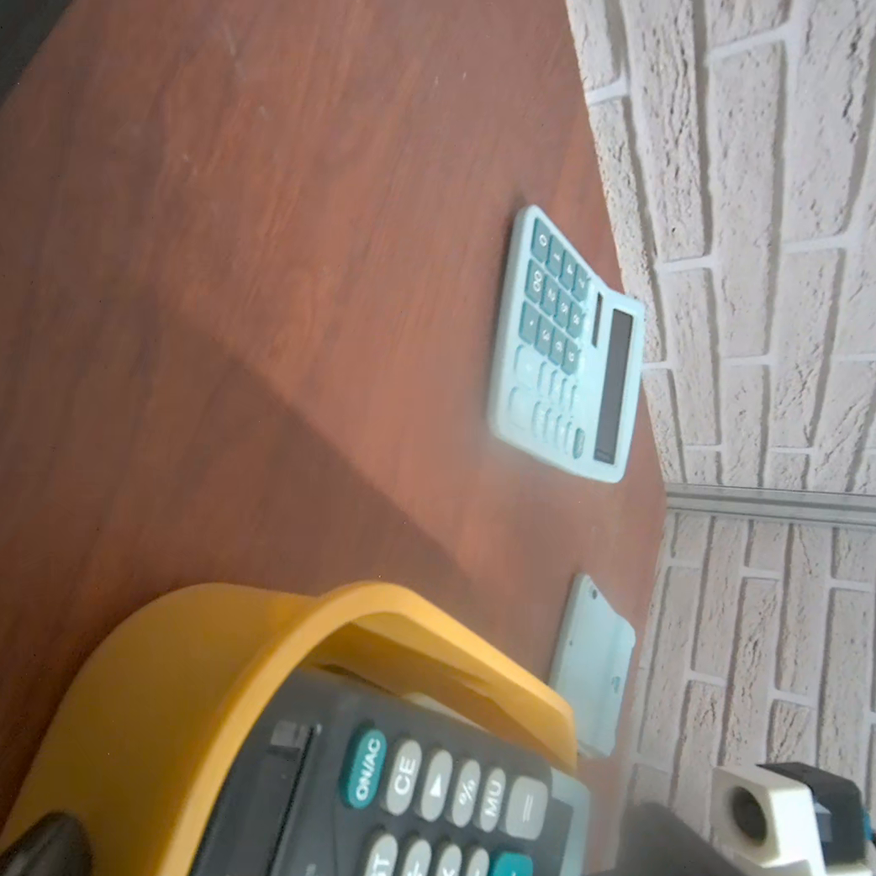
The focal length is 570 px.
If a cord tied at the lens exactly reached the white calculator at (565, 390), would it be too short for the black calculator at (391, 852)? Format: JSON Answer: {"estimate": "no"}
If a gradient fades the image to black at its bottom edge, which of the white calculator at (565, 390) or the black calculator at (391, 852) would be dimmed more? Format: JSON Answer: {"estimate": "the black calculator"}
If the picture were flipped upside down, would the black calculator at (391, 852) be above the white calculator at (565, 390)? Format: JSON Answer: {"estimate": "yes"}
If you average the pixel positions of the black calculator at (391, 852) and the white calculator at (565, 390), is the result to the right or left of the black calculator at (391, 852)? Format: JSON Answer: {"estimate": "right"}
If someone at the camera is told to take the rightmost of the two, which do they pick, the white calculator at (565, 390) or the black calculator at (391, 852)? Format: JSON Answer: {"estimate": "the white calculator"}
